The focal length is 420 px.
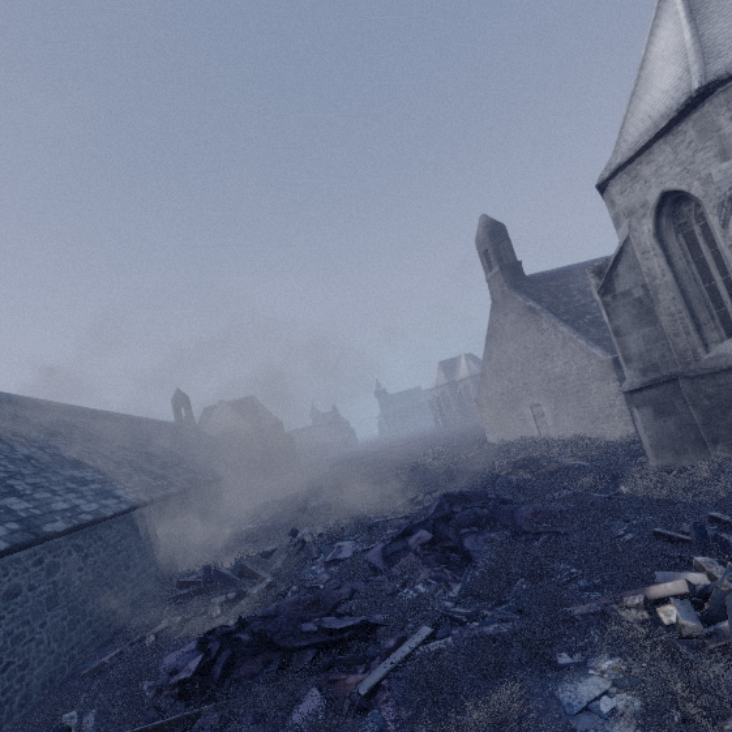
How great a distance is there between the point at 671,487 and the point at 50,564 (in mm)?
12839

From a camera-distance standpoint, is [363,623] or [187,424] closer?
[363,623]

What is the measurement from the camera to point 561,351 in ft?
63.2

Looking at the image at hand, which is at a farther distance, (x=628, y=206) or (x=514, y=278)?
(x=514, y=278)

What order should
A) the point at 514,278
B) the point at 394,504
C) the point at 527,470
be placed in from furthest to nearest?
the point at 514,278
the point at 394,504
the point at 527,470

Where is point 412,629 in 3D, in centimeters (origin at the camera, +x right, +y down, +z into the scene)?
(67, 378, 583)

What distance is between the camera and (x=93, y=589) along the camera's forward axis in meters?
9.73

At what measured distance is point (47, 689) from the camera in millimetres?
7489

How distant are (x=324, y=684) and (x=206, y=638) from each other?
235cm

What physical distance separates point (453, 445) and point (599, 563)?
29947 mm

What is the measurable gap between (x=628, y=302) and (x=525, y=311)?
11.1 metres

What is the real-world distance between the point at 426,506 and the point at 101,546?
354 inches

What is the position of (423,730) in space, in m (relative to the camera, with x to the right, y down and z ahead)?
(0.51, 3.26, 3.61)

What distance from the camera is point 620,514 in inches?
305

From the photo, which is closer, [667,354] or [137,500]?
[667,354]

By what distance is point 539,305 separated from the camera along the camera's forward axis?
2078 cm

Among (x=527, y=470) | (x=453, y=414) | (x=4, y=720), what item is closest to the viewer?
(x=4, y=720)

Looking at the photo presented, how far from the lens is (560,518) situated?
335 inches

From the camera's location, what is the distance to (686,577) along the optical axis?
493cm

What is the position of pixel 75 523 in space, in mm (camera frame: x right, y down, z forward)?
(-6781, 3693, 9430)

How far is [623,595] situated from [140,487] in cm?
1502

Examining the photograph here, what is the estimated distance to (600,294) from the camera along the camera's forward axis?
1082 cm

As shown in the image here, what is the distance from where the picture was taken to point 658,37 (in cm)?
1067
